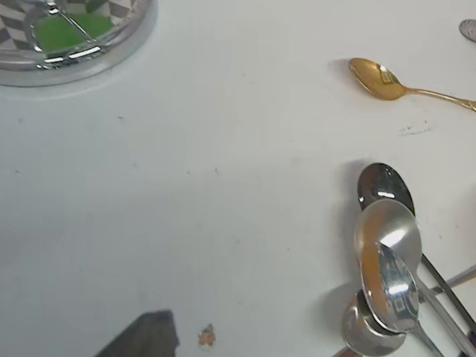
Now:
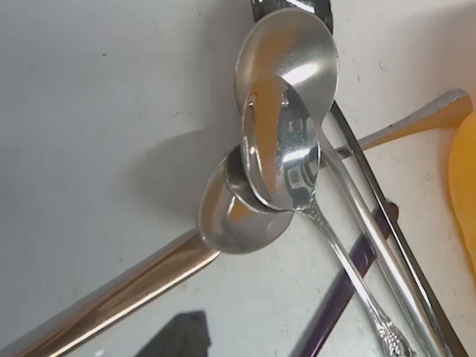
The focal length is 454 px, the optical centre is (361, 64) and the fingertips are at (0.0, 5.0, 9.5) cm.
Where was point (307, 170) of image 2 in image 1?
[407, 300]
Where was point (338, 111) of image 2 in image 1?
[427, 261]
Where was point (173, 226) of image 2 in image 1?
[334, 346]
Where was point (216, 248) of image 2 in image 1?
[360, 355]
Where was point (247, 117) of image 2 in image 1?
[363, 270]
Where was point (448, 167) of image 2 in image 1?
out of view
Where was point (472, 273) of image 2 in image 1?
out of view
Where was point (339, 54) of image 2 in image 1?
[421, 223]
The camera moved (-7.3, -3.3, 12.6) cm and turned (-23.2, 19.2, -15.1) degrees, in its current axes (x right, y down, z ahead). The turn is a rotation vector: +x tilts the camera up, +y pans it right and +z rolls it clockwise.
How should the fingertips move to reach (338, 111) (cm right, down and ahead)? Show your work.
Match in image 1: (427, 261)
Lens distortion: small
Corrected for the turn = (427, 261) rotated by (23.2, -19.2, 15.1) degrees = (247, 58)
Parallax in x = 247 − 338 = -91 px
Pixels from centre = 247 − 361 = -114 px
Depth = (focal length × move right − pixels from centre × move ahead) / parallax = (454 × (-7.3) − (-114) × 12.6) / (-91) = (-3314.2 − (-1436.4)) / (-91) = -1877.8 / (-91) = 20.6 cm
Right of the camera = (x − centre x) × depth / focal length = (338 − 361) × 20.6 / 454 = -1.0 cm
Down from the camera = (y − centre y) × depth / focal length = (111 − 64) × 20.6 / 454 = 2.1 cm
Offset = (right, down, depth) − fingertips = (-1.0, 2.1, 20.6) − (0.0, 5.0, 9.5) = (-1.0, -2.9, 11.1) cm
Would the fingertips close on that exact spot? no
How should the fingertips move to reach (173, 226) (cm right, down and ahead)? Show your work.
Match in image 1: (334, 346)
Lens distortion: small, but non-square pixels can throw off triangulation
Depth by eye ≈ 16.1 cm
Right of the camera ≈ -6.7 cm
Down from the camera ≈ 5.4 cm
Offset = (right, down, depth) − fingertips = (-6.7, 5.4, 16.1) − (0.0, 5.0, 9.5) = (-6.7, 0.4, 6.6) cm
Would the fingertips close on that exact spot? no
